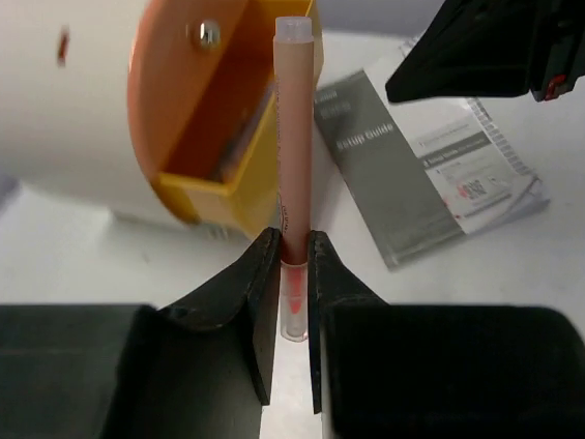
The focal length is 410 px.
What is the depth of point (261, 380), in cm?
9.4
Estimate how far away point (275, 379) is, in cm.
37.7
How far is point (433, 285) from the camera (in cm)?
40.1
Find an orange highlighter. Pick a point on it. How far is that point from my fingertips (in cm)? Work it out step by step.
Where the fingertips would meet: pixel (295, 240), depth ≈ 14.9 cm
Orange highlighter: pixel (293, 39), depth ≈ 11.1 cm
Ahead = object depth − fingertip depth = 11.1 − 14.9 = -3.8 cm
Right of the fingertips ≈ 0.1 cm
Down from the fingertips ≈ -5.9 cm
Distance = √(ahead² + right² + down²) = √((-3.8)² + 0.1² + (-5.9)²) = 7.0 cm
